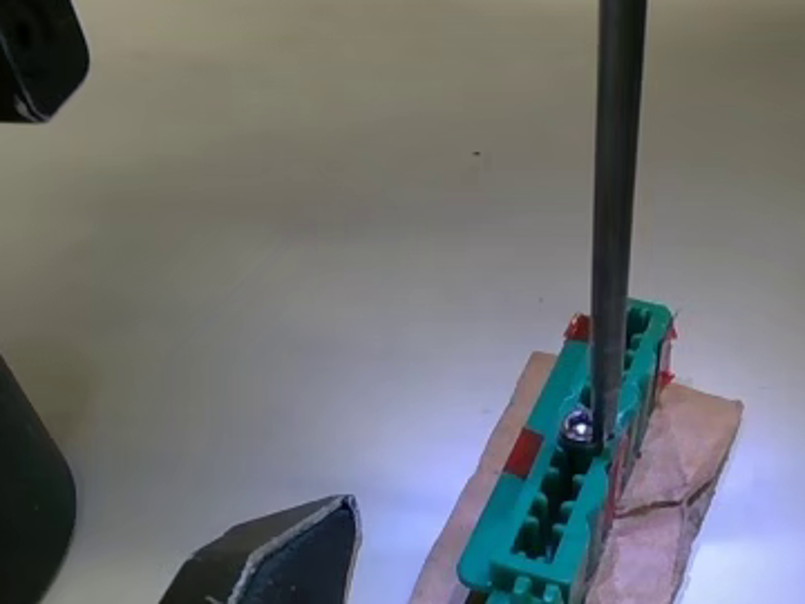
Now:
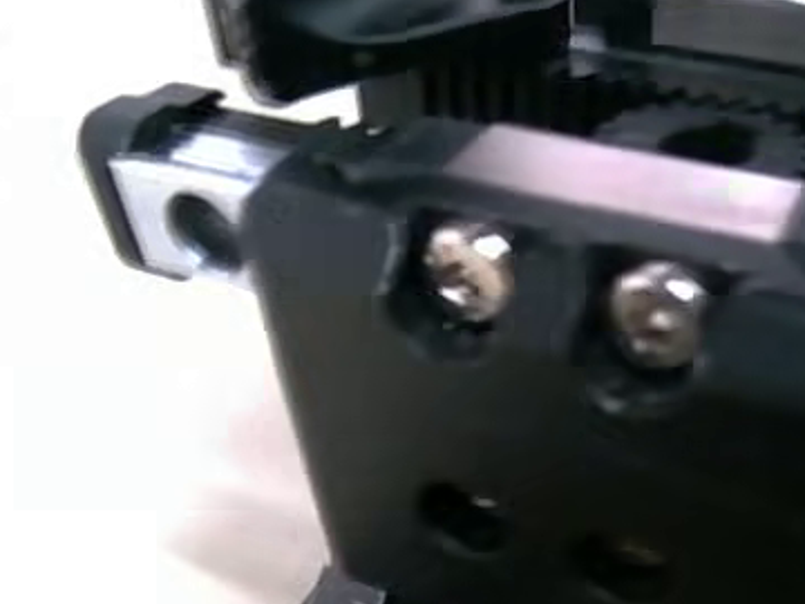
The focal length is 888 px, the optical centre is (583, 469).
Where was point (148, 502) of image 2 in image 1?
out of view
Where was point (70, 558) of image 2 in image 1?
out of view
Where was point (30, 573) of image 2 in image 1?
out of view
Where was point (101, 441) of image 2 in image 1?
out of view
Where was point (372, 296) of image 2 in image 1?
out of view
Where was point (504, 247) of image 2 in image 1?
out of view
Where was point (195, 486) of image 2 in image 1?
out of view
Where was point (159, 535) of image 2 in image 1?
out of view
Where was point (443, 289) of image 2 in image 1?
out of view
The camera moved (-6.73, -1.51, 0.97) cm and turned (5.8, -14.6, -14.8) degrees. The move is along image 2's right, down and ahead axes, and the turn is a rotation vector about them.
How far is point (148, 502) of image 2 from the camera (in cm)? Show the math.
In image 1: out of view, so can't triangulate
Estimated depth ≈ 11.9 cm
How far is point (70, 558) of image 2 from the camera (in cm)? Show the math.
In image 1: out of view, so can't triangulate
Estimated depth ≈ 11.2 cm
